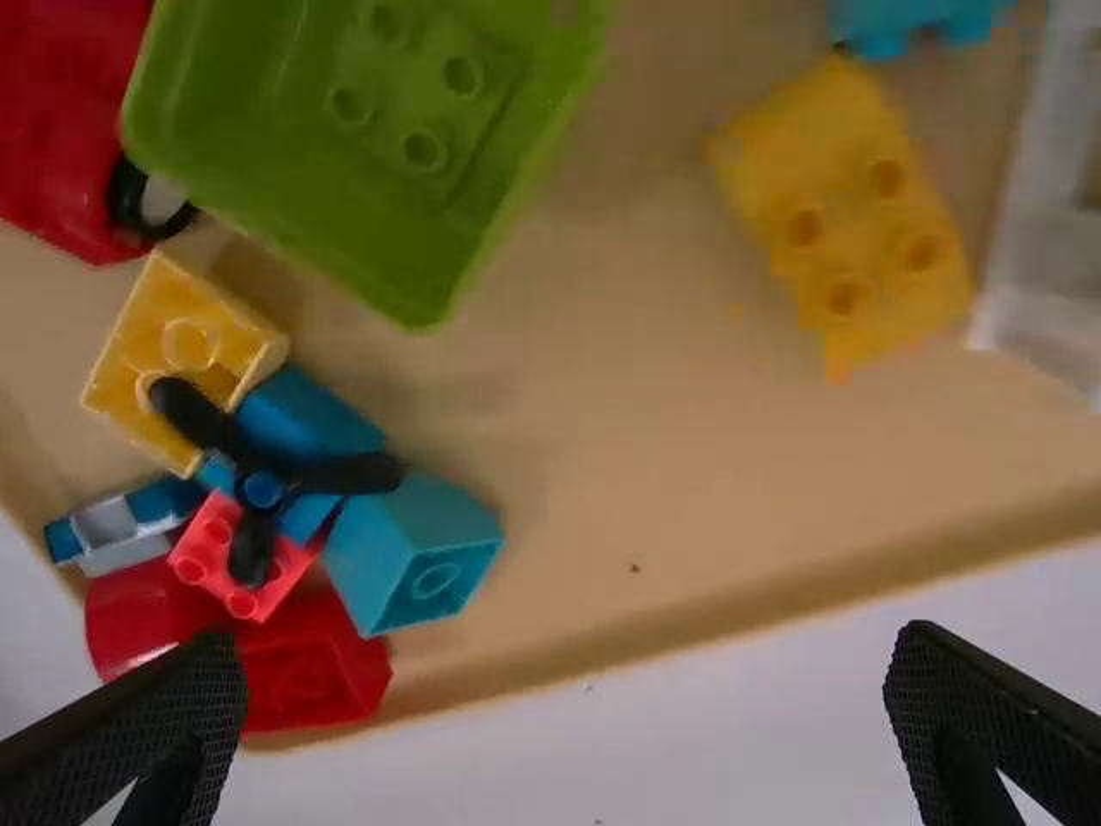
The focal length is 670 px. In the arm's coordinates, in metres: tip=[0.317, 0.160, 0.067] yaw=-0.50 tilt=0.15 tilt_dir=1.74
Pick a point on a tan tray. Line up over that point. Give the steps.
Tan tray: pixel (694, 491)
Going straight down, the gripper lands at: (599, 434)
Gap right in the image ≈ 0.026 m
Gap up in the image ≈ -0.016 m
Image right, in the arm's axes = (cos(yaw), sin(yaw)) = (cos(-0.50), sin(-0.50)) = (0.878, -0.479)
Image up, in the arm's axes = (-sin(yaw), cos(yaw)) = (0.479, 0.878)
Move = gap right × image right + gap up × image up = 0.026 × (0.878, -0.479) + (-0.016) × (0.479, 0.878) = (0.015, -0.027) m
Target = tip + move = (0.317, 0.160) + (0.015, -0.027) = (0.332, 0.133) m
Distance to move = √(0.015² + (-0.027)²) = 0.031 m
Already lined up (within 0.02 m)? 0.031 ≥ 0.02, so no
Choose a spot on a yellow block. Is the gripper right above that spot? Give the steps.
Yellow block: pixel (178, 327)
Going straight down, the gripper lands at: (599, 434)
Gap right in the image ≈ -0.100 m
Gap up in the image ≈ 0.033 m
Image right, in the arm's axes = (cos(yaw), sin(yaw)) = (cos(-0.50), sin(-0.50)) = (0.878, -0.479)
Image up, in the arm's axes = (-sin(yaw), cos(yaw)) = (0.479, 0.878)
Move = gap right × image right + gap up × image up = -0.100 × (0.878, -0.479) + 0.033 × (0.479, 0.878) = (-0.072, 0.077) m
Target = tip + move = (0.317, 0.160) + (-0.072, 0.077) = (0.245, 0.237) m
Distance to move = √((-0.072)² + 0.077²) = 0.105 m
Lined up (within 0.02 m)? 0.105 ≥ 0.02, so no
